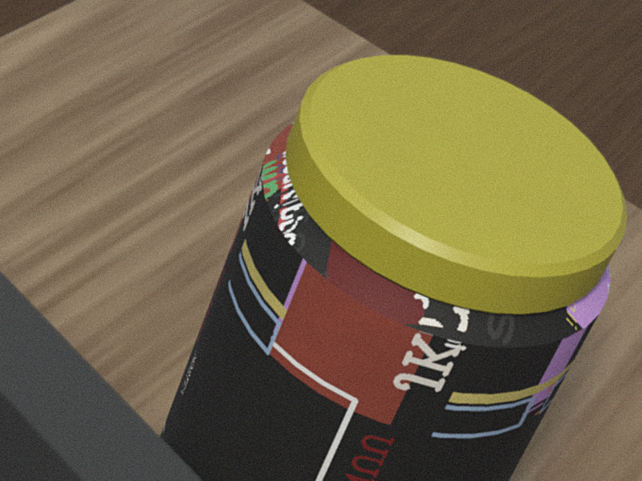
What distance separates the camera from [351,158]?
42.3 centimetres

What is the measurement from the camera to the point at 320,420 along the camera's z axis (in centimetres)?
43.7

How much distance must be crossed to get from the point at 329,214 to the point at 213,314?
58 millimetres

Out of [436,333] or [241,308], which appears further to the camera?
[241,308]

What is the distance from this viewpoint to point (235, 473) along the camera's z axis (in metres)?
0.46

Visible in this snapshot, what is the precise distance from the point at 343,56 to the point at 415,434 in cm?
34.2

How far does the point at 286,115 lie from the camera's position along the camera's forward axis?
709mm

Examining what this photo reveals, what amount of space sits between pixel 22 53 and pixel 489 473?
30.0cm

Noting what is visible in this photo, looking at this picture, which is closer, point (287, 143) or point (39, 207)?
point (287, 143)

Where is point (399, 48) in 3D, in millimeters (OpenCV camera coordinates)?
(90, -221, 2184)

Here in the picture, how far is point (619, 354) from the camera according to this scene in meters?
0.66

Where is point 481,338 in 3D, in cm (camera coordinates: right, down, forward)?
(3.6, 2.2, 41.9)

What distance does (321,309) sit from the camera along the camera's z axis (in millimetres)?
423

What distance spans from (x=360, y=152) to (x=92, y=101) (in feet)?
0.88

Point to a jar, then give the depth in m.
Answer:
[400,284], 0.414 m

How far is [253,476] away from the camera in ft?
1.49

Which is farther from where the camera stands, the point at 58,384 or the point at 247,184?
the point at 247,184

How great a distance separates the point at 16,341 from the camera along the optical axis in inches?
9.47
